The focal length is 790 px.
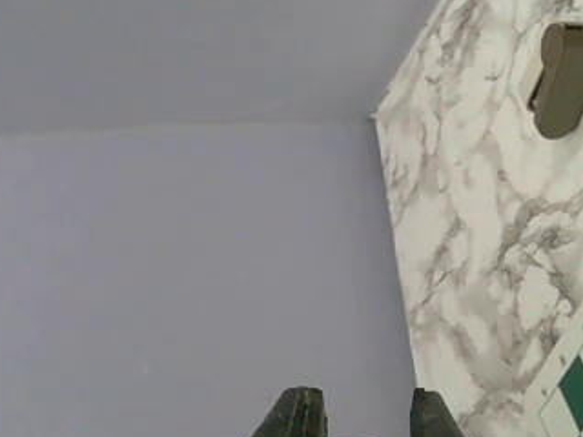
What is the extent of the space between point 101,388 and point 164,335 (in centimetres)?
7.8

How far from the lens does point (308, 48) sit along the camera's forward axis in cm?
73.7

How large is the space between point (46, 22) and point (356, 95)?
0.313 metres

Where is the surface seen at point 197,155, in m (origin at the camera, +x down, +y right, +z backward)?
(-0.063, -0.094, -0.859)

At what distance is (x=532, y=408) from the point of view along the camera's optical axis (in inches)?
20.94

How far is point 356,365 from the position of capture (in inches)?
32.22

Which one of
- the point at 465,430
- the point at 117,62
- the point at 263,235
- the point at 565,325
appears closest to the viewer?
the point at 565,325

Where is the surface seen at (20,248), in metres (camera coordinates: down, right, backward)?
(0.031, -0.256, -0.800)

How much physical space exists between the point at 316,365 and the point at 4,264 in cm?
31.4

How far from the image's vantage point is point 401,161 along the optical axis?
771 millimetres

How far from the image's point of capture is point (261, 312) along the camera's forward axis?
0.819 m

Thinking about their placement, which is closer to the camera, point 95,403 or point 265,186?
point 95,403

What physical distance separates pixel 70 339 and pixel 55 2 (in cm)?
31.4

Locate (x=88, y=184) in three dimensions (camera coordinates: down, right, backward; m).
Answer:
(-0.031, -0.198, -0.830)

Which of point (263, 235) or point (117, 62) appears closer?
point (117, 62)

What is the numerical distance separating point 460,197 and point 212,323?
30.0cm

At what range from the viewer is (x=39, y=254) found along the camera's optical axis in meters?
0.802

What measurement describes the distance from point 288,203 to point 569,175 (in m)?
0.421

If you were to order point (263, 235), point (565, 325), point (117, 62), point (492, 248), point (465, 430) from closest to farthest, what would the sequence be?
1. point (565, 325)
2. point (492, 248)
3. point (465, 430)
4. point (117, 62)
5. point (263, 235)

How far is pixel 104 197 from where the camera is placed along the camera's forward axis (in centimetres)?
82.9

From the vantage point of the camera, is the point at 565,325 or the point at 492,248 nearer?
the point at 565,325

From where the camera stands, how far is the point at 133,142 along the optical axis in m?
0.853

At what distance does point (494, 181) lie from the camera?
1.896ft
